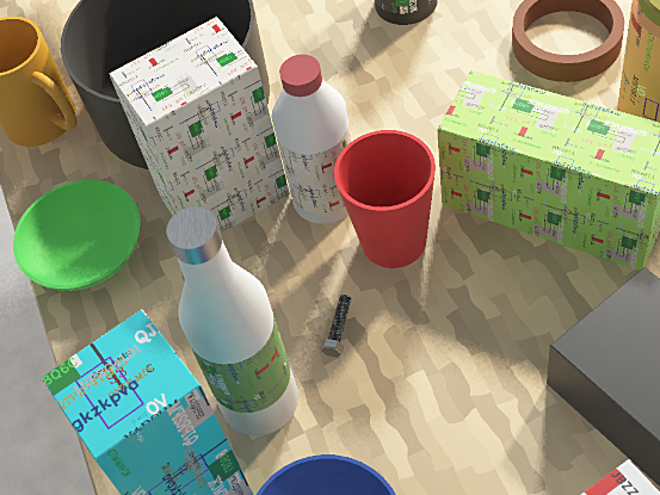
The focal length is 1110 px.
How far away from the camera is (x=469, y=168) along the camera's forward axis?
0.858 m

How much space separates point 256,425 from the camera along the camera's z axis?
809 mm

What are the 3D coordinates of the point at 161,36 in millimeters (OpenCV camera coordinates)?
(-161, -202, 1055)

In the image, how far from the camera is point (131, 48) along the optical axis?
1047mm

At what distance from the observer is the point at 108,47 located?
3.354 feet

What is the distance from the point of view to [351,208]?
823mm

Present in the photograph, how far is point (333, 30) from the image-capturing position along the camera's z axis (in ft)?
3.421

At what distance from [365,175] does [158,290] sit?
0.195m

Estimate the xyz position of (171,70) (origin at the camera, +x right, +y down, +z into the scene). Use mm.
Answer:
(-118, -131, 817)

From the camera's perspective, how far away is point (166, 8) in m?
1.030

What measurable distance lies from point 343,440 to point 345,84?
0.346 metres

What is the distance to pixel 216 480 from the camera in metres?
0.715

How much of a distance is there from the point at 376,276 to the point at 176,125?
0.203 meters

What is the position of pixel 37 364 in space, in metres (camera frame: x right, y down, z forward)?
(-0.516, 0.207, 1.938)

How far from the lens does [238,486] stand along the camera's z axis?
0.741 metres

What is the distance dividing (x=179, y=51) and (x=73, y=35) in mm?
184
